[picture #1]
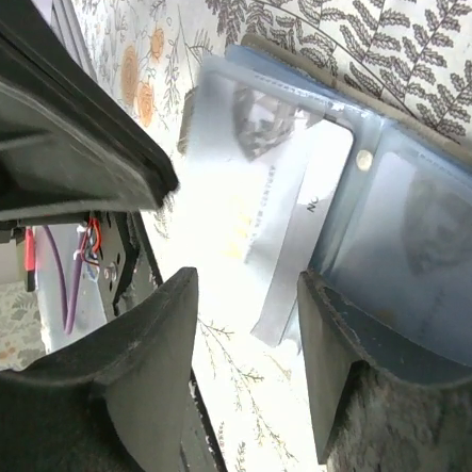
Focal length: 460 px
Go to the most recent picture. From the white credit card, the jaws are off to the left as seen in the photo.
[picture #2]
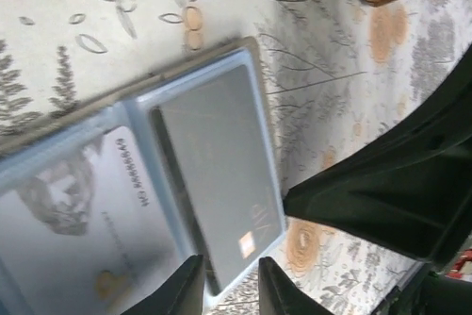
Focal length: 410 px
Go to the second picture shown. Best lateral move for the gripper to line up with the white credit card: left.
